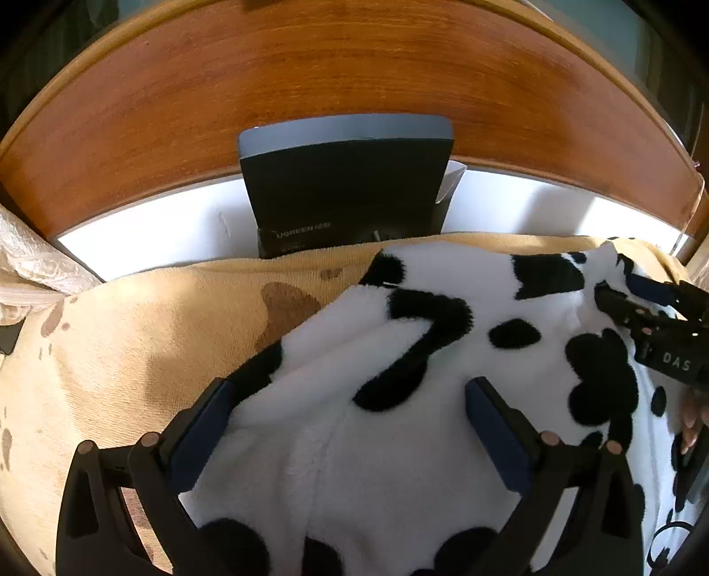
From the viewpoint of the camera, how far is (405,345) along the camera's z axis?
0.366 ft

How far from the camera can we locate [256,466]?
88mm

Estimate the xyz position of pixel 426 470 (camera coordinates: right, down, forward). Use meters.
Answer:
(0.029, 0.064, 0.085)

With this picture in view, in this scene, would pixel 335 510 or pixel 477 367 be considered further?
pixel 477 367

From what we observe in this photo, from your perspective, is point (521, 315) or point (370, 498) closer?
point (370, 498)

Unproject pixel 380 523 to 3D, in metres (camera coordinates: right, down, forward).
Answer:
(0.011, 0.081, 0.074)

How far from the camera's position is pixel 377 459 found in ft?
0.290

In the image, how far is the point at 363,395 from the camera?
0.335ft

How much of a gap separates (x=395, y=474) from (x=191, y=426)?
7.3 cm

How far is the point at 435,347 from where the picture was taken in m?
0.112

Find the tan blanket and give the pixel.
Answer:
(133, 337)

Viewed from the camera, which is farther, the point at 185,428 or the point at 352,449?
the point at 352,449

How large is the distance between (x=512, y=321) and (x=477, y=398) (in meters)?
0.053

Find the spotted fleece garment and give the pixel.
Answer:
(399, 421)

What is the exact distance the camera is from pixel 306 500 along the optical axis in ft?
0.261

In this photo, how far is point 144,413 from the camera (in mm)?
127

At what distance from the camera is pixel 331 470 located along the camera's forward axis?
0.281 ft

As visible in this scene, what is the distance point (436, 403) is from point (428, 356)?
0.020 metres

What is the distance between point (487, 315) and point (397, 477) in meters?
0.084
